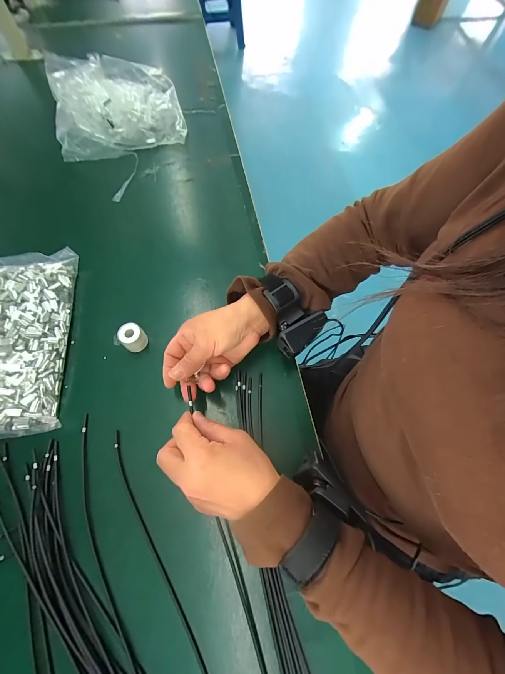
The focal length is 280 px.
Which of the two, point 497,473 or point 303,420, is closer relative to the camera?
point 497,473

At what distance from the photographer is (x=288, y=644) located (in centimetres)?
27.1

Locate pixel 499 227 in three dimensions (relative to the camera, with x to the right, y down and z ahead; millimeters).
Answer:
(146, -65, 163)

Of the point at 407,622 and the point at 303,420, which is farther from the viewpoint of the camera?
the point at 303,420

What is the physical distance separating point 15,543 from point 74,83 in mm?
739

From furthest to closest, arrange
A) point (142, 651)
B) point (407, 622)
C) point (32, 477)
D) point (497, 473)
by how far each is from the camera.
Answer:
point (32, 477) → point (142, 651) → point (407, 622) → point (497, 473)

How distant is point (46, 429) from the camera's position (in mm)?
327

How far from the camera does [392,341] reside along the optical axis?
0.720ft

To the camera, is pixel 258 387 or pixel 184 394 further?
pixel 258 387

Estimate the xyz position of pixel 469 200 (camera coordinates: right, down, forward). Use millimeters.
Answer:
(159, -100, 203)

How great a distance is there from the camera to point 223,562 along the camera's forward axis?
297mm

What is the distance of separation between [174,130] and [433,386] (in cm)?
64.6

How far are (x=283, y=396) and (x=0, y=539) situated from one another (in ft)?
1.13

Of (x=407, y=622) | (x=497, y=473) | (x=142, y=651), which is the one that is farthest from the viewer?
(x=142, y=651)

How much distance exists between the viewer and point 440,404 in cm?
17.0

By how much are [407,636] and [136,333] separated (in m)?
0.37

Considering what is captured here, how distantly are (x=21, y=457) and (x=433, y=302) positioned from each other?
0.44m

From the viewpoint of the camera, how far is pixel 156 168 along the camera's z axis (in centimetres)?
51.5

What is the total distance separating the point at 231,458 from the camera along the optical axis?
0.23m

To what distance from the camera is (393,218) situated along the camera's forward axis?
0.29 meters

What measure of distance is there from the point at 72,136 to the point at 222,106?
0.30 metres

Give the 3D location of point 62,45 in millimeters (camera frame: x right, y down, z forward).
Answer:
(-487, -746, 707)

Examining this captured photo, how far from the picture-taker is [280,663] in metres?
0.26
